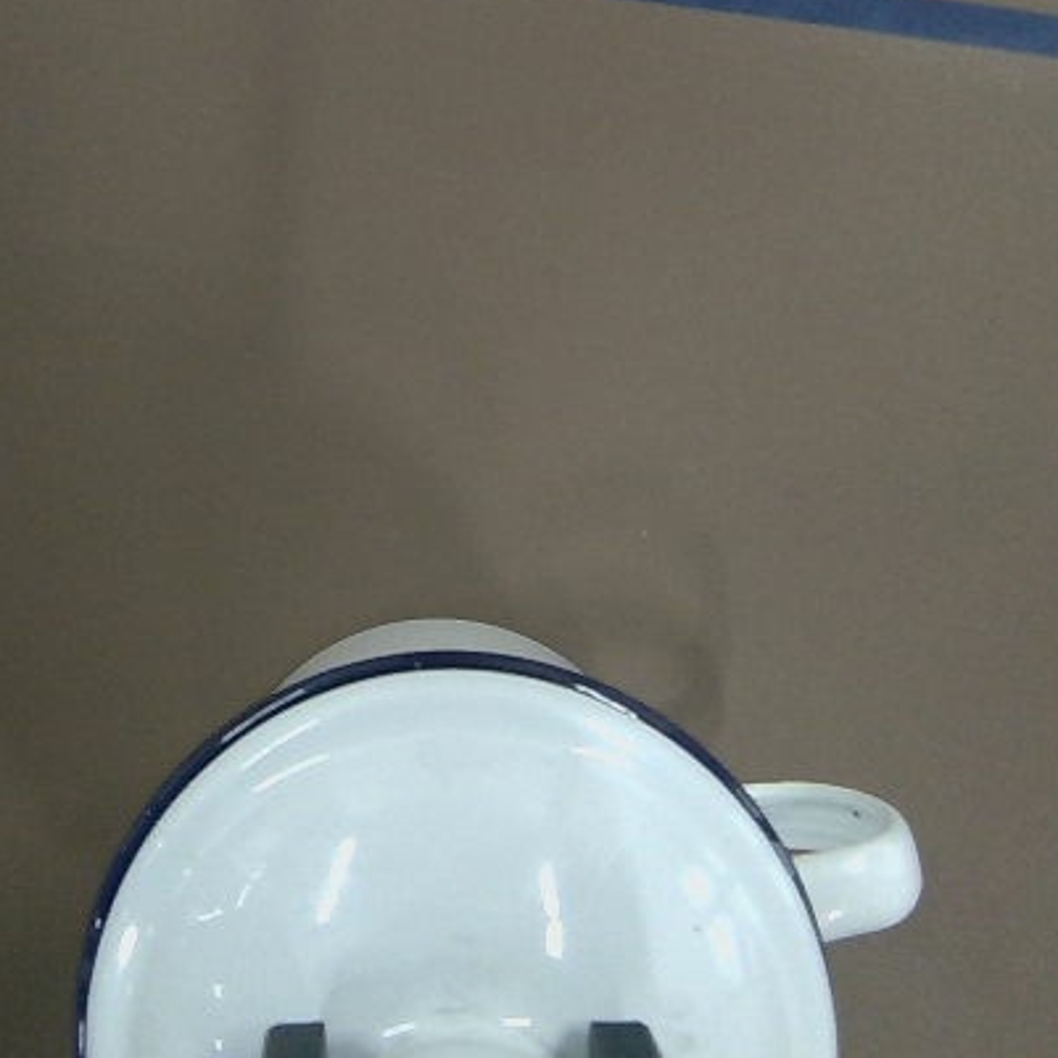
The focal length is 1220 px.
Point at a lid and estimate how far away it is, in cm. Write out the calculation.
Pixel: (439, 853)
Endpoints: (122, 856), (787, 856)
Apparent size = 787 - 122 = 665 px
Real size: about 9.5 cm
Distance from the camera = focal length * real size / apparent size = 1220 * 9.5 / 665 = 17.4 cm
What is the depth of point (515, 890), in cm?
17.0
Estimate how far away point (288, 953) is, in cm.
17.0
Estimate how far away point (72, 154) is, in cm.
28.6
